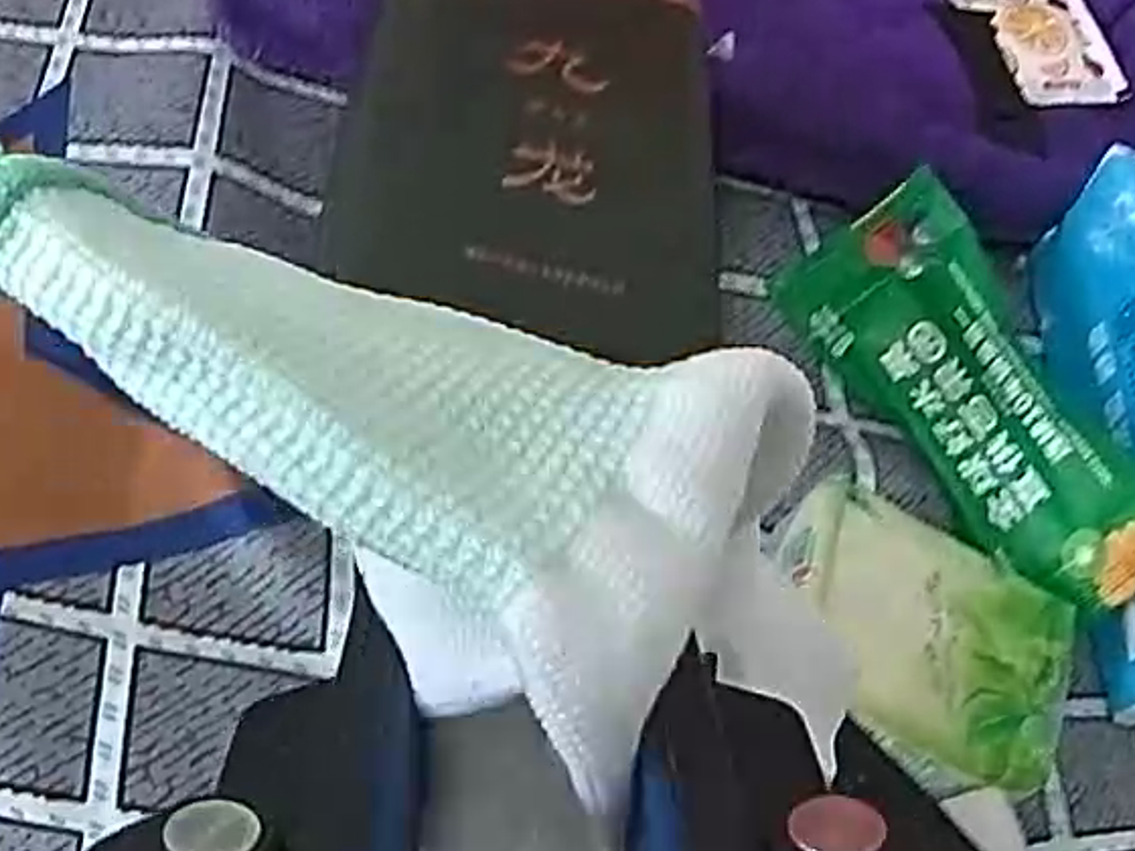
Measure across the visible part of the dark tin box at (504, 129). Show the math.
Physical size ≈ 7.8 cm
Edges: (351, 84), (715, 191)
Size in pixels = √((715 − 351)² + (191 − 84)²) = 379 px
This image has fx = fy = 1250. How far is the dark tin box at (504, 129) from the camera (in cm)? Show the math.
Depth = focal length × physical size ÷ size in pixels = 1250 × 7.8 ÷ 379 = 25.7 cm
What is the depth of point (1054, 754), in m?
0.248
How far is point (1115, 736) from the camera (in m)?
0.279
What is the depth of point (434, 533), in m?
0.091
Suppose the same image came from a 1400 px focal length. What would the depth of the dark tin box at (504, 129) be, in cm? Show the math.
Depth = focal length × physical size ÷ size in pixels = 1400 × 7.8 ÷ 379 = 28.8 cm
